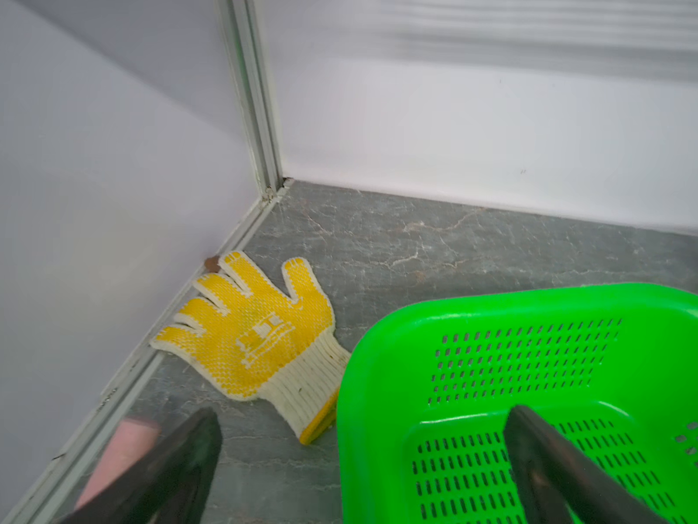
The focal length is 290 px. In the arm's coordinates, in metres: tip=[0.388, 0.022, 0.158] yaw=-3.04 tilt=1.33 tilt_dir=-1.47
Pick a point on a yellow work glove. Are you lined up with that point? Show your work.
Yellow work glove: pixel (251, 335)
Where the gripper would land if lowered vertically: (355, 477)
Offset right in the picture ≈ -0.099 m
Offset up in the picture ≈ 0.128 m
Picture right, in the arm's axes = (cos(yaw), sin(yaw)) = (cos(-3.04), sin(-3.04)) = (-0.995, -0.101)
Picture up, in the arm's axes = (-sin(yaw), cos(yaw)) = (0.101, -0.995)
Move = offset right × picture right + offset up × picture up = -0.099 × (-0.995, -0.101) + 0.128 × (0.101, -0.995) = (0.111, -0.117) m
Goal = tip + move = (0.388, 0.022) + (0.111, -0.117) = (0.499, -0.095) m
Distance to move = √(0.111² + (-0.117)²) = 0.161 m
Lined up (within 0.02 m)? 0.161 ≥ 0.02, so no
